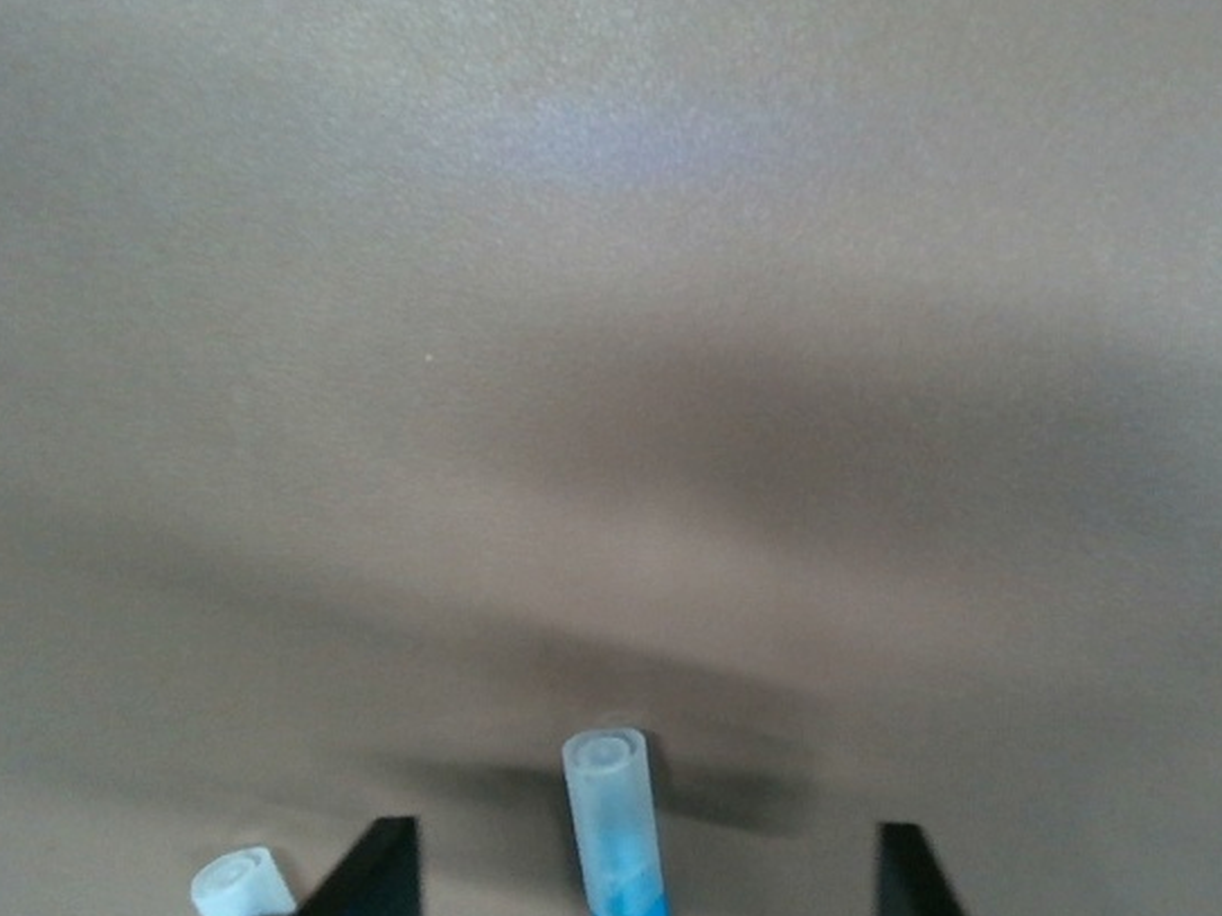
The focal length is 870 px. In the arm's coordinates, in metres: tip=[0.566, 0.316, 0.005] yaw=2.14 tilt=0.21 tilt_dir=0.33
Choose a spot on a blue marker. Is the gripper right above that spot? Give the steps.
Blue marker: pixel (626, 905)
Spot straight below the gripper: (658, 843)
Error right in the picture ≈ -0.006 m
Error up in the picture ≈ -0.013 m
Picture right, in the arm's axes = (cos(yaw), sin(yaw)) = (cos(2.14), sin(2.14)) = (-0.539, 0.842)
Picture up, in the arm's axes = (-sin(yaw), cos(yaw)) = (-0.842, -0.539)
Move = error right × picture right + error up × picture up = -0.006 × (-0.539, 0.842) + (-0.013) × (-0.842, -0.539) = (0.014, 0.002) m
Target = tip + move = (0.566, 0.316) + (0.014, 0.002) = (0.580, 0.318) m
Length of the move = √(0.014² + 0.002²) = 0.014 m
Lined up (within 0.02 m)? 0.014 < 0.02, so yes
